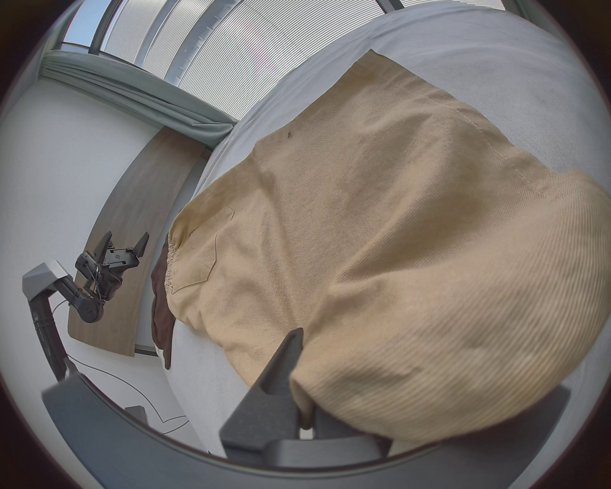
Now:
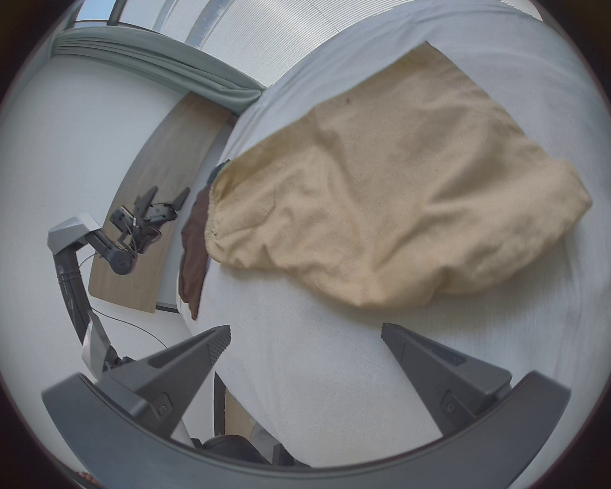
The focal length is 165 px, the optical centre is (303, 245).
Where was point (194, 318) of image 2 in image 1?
[167, 367]
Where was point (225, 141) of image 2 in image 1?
[198, 176]
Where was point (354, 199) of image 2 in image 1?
[287, 261]
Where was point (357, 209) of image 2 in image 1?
[290, 274]
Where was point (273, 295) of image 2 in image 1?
[221, 362]
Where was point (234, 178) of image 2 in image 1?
[188, 225]
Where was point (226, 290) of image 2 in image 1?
[188, 344]
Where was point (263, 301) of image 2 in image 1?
[214, 366]
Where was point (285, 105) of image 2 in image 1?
[246, 141]
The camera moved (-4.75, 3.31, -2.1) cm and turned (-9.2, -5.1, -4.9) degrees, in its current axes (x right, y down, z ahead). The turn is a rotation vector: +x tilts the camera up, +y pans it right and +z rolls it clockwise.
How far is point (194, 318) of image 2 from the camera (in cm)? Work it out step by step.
Match in image 1: (167, 367)
Lens distortion: too large to triangulate
Estimated depth ≈ 39.0 cm
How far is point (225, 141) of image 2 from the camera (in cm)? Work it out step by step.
Match in image 1: (198, 176)
Lens distortion: too large to triangulate
Estimated depth ≈ 99.5 cm
